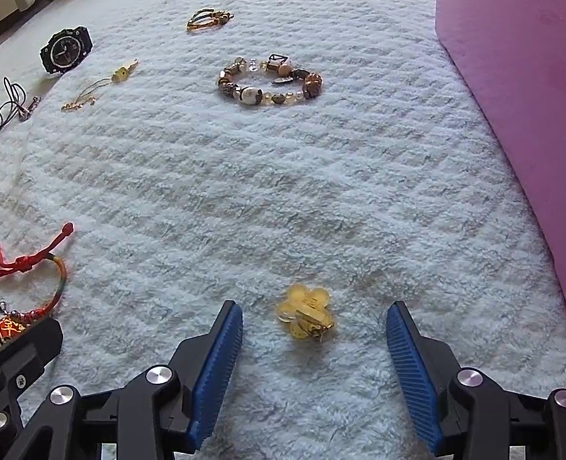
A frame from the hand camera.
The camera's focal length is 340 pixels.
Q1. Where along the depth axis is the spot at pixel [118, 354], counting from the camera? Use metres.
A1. 0.120 m.

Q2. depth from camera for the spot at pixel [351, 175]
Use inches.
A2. 6.2 in.

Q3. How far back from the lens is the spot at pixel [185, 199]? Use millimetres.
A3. 160 mm.

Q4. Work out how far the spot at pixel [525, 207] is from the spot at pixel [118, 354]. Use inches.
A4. 7.8 in.

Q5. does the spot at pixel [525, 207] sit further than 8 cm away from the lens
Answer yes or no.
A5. Yes.

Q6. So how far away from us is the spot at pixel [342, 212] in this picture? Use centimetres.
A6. 14.4 cm.

